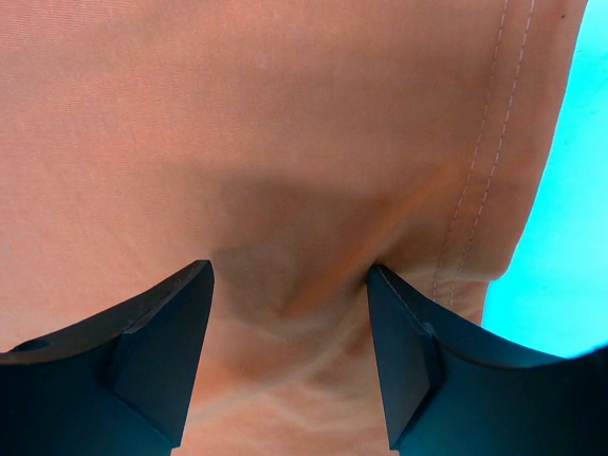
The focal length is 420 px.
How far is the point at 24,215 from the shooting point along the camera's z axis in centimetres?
16.1

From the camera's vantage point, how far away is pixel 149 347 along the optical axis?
9.1 cm

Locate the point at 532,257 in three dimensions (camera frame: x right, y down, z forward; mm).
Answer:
(76, 10, 137)

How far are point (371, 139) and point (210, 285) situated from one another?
0.249 ft

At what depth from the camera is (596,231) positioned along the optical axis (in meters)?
0.129

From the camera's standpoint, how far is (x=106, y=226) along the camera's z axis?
157 mm

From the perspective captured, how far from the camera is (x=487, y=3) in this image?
10.3cm

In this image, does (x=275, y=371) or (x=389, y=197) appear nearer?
(x=389, y=197)

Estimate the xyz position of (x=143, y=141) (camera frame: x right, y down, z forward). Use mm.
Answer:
(-53, -29, 136)

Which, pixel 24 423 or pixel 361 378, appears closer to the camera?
pixel 24 423

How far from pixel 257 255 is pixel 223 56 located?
69 millimetres

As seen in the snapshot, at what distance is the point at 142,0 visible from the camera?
0.375 ft

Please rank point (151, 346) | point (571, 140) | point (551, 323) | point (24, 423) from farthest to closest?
point (551, 323), point (571, 140), point (151, 346), point (24, 423)

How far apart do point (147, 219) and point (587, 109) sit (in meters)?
0.144

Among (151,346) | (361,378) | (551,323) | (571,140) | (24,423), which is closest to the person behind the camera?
(24,423)

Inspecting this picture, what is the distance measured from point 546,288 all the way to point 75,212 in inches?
6.80

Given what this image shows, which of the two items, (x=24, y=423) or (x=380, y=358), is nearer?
(x=24, y=423)

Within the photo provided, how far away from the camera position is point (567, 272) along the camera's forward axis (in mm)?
138

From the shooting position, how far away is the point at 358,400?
0.605 feet

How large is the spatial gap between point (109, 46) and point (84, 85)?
0.016 metres

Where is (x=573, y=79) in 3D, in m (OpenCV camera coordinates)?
(0.072, -0.039, 0.108)

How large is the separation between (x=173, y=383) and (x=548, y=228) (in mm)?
121

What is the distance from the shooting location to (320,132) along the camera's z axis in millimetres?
126
